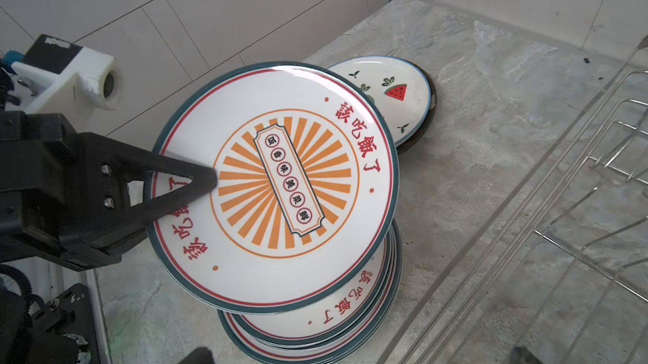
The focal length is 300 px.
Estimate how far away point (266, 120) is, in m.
0.24
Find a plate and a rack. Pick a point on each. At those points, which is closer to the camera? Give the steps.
Plate: pixel (263, 247), depth ≈ 21.0 cm
Rack: pixel (627, 267), depth ≈ 27.8 cm
Depths: 21.0 < 27.8
Closer: plate
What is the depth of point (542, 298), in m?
0.28
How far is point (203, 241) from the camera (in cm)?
20.9
